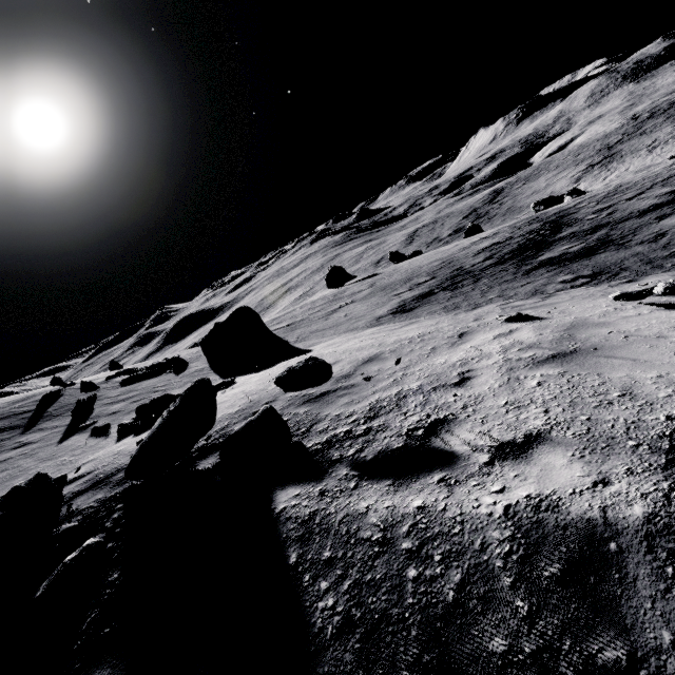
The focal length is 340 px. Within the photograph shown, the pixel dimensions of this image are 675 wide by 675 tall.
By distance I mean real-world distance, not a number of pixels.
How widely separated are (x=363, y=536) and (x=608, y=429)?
242 centimetres

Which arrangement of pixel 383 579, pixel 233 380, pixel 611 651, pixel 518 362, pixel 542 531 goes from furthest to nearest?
pixel 233 380 → pixel 518 362 → pixel 383 579 → pixel 542 531 → pixel 611 651

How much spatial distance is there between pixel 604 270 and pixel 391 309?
761 cm

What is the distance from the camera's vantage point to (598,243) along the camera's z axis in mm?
13789

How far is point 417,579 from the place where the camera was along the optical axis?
2.46 m

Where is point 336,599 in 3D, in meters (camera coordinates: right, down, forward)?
(0.00, 2.02, 2.60)

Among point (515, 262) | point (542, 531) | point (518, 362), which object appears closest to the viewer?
point (542, 531)

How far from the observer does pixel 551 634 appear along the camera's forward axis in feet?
6.36

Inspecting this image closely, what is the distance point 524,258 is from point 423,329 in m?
9.20

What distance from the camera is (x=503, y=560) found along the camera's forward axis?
7.56 ft

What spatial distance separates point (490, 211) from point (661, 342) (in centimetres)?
6641

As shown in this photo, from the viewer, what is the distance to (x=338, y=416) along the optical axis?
560 centimetres

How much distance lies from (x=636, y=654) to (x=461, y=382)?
3.61 meters

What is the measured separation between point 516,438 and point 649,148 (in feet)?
219

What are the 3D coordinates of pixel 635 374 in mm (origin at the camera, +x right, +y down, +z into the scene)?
(3493, 439, 3957)

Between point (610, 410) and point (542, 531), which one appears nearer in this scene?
point (542, 531)

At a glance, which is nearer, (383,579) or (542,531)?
(542,531)

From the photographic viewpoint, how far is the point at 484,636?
2057mm

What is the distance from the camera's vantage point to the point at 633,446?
280 centimetres

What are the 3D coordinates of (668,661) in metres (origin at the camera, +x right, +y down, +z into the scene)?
(1.64, 1.61, 1.68)

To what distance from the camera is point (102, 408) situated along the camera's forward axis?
12.5 meters

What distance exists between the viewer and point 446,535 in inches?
103
